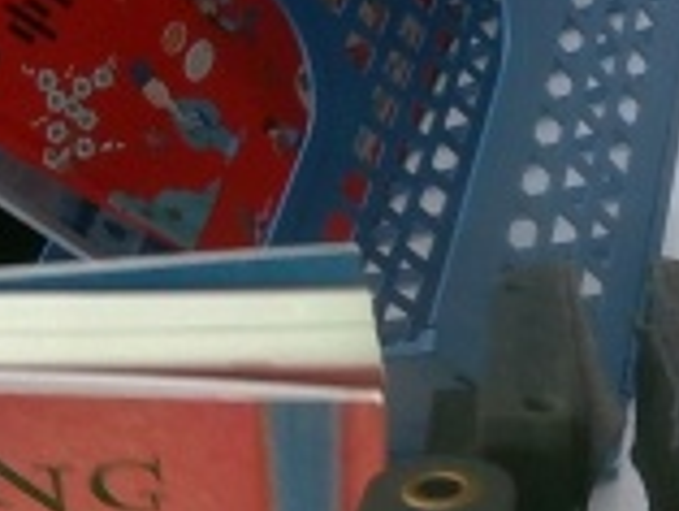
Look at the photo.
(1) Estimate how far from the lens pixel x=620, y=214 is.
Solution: 0.289 m
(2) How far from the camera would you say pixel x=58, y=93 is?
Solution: 0.340 m
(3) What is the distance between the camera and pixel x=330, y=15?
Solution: 0.329 m
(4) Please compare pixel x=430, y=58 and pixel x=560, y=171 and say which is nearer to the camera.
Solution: pixel x=560, y=171
